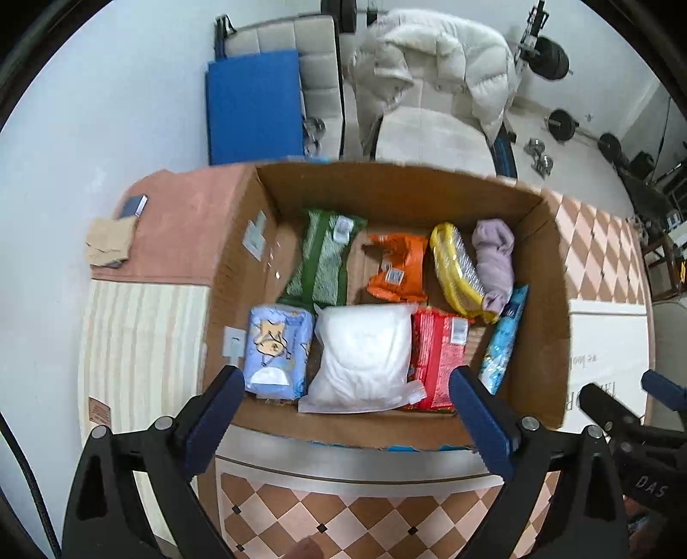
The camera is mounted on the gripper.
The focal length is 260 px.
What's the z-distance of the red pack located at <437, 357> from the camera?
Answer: 25.4 centimetres
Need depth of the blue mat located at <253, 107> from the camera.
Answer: 60.8 centimetres
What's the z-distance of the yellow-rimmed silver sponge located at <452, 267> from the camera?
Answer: 26.9 centimetres
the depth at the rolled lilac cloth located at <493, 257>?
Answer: 27.0 centimetres
